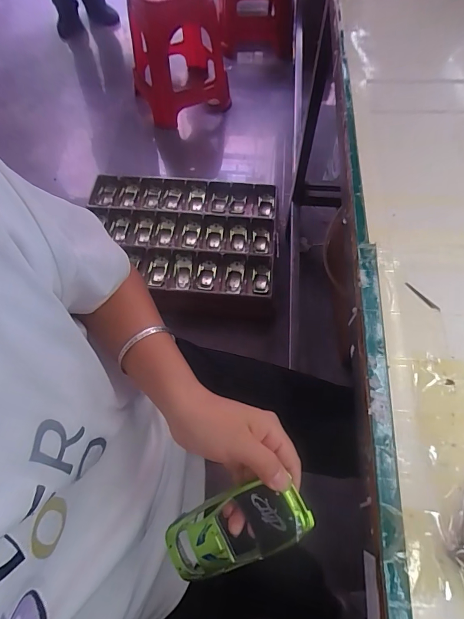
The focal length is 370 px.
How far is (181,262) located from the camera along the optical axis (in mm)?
1189

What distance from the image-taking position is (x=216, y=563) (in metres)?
0.284

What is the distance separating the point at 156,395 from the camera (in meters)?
0.315

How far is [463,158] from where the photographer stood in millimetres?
447

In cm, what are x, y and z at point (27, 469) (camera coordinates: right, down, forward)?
(-12.2, 9.5, 22.2)

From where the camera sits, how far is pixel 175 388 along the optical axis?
0.302 m

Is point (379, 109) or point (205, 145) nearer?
point (379, 109)

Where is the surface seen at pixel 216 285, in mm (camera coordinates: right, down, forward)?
(-48, -73, 1137)

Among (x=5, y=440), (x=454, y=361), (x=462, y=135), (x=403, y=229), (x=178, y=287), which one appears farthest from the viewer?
(x=178, y=287)

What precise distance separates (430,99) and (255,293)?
27.28 inches

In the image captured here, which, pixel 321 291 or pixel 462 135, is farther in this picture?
pixel 321 291

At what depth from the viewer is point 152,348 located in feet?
1.087

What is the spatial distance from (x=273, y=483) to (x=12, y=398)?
0.184m

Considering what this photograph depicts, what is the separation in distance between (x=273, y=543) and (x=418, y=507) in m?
0.116

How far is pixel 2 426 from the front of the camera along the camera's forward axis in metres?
0.212

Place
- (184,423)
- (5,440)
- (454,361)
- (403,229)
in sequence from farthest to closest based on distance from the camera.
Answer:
1. (403,229)
2. (454,361)
3. (184,423)
4. (5,440)

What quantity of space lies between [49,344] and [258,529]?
0.663ft

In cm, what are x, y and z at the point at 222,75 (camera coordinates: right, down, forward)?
(-4.2, -107.1, 171.4)

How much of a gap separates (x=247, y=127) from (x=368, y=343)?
181.2cm

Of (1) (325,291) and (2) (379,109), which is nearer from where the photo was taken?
(2) (379,109)

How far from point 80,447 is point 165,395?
2.88 inches

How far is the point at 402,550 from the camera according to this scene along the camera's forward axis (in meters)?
0.276

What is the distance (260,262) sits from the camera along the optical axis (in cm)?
118.1
